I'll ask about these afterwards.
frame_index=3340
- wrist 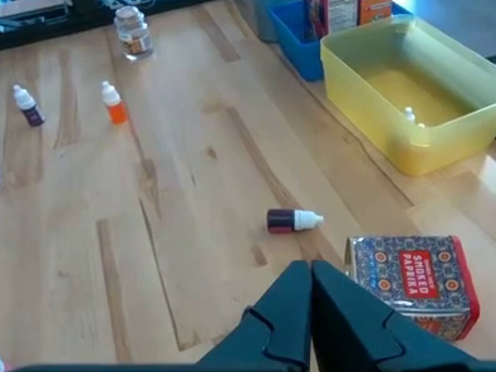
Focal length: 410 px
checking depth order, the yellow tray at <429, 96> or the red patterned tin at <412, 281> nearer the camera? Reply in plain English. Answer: The red patterned tin, I think.
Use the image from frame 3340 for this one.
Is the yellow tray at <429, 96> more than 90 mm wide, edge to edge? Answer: Yes.
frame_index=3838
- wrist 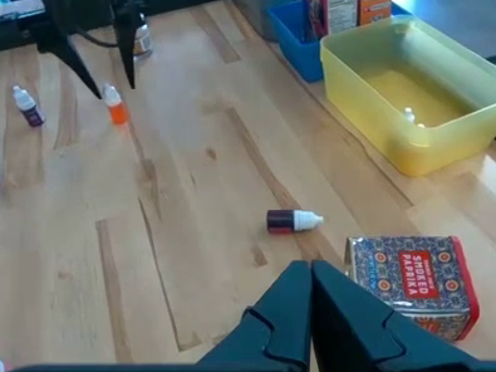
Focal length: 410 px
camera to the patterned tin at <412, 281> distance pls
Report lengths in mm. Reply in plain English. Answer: That's 276 mm.
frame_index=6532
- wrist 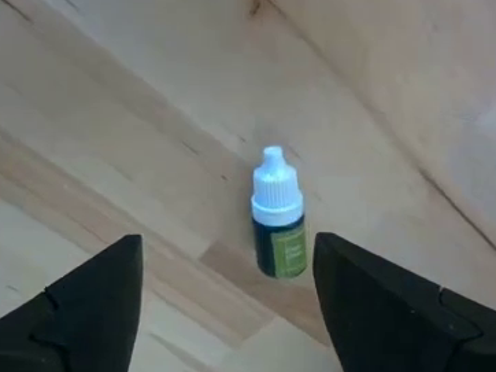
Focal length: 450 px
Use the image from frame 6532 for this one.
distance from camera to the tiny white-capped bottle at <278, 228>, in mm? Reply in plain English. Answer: The camera is 153 mm from the tiny white-capped bottle at <278, 228>.
